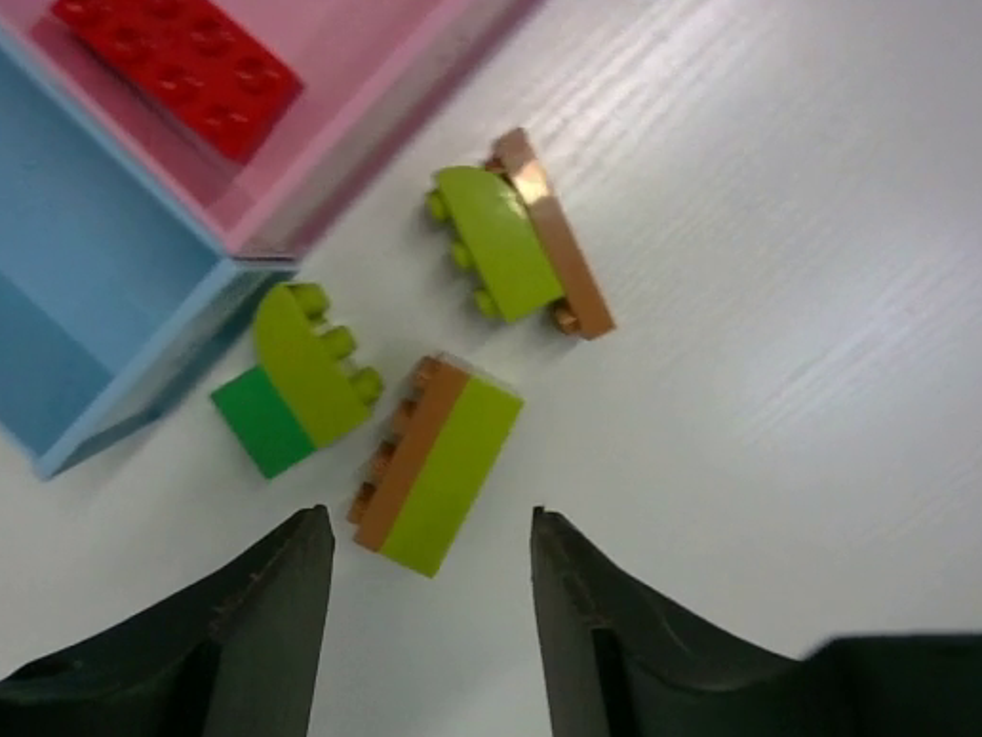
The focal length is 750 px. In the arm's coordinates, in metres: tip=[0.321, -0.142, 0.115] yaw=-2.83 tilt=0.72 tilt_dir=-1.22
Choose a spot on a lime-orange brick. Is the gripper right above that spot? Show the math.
Lime-orange brick: at (451, 467)
Spot straight below the gripper: (447, 454)
Gap right in the picture ≈ 0.001 m
Gap up in the picture ≈ -0.003 m
Picture right, in the arm's axes = (cos(yaw), sin(yaw)) = (cos(-2.83), sin(-2.83)) = (-0.952, -0.307)
Picture up, in the arm's axes = (-sin(yaw), cos(yaw)) = (0.307, -0.952)
Move = gap right × picture right + gap up × picture up = 0.001 × (-0.952, -0.307) + (-0.003) × (0.307, -0.952) = (-0.002, 0.003) m
Target = tip + move = (0.321, -0.142) + (-0.002, 0.003) = (0.319, -0.139) m
Distance to move = √((-0.002)² + 0.003²) = 0.004 m
Lined up (within 0.02 m)? 0.004 < 0.02, so yes
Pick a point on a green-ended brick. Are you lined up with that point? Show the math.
Green-ended brick: at (294, 383)
Spot straight below the gripper: (447, 454)
Gap right in the picture ≈ -0.045 m
Gap up in the picture ≈ 0.022 m
Picture right, in the arm's axes = (cos(yaw), sin(yaw)) = (cos(-2.83), sin(-2.83)) = (-0.952, -0.307)
Picture up, in the arm's axes = (-sin(yaw), cos(yaw)) = (0.307, -0.952)
Move = gap right × picture right + gap up × picture up = -0.045 × (-0.952, -0.307) + 0.022 × (0.307, -0.952) = (0.050, -0.007) m
Target = tip + move = (0.321, -0.142) + (0.050, -0.007) = (0.371, -0.149) m
Distance to move = √(0.050² + (-0.007)²) = 0.050 m
Lined up (within 0.02 m)? 0.050 ≥ 0.02, so no
